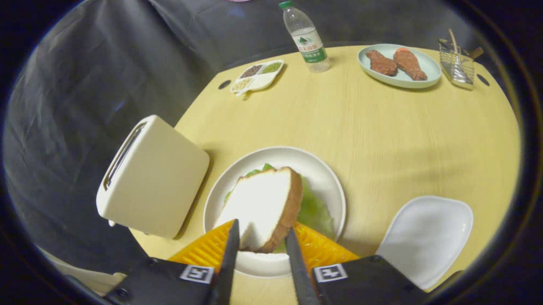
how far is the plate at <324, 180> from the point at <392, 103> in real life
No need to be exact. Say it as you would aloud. Two hundred eleven millimetres.
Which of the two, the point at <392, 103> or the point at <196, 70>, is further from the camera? The point at <196, 70>.
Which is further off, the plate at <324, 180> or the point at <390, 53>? The point at <390, 53>.
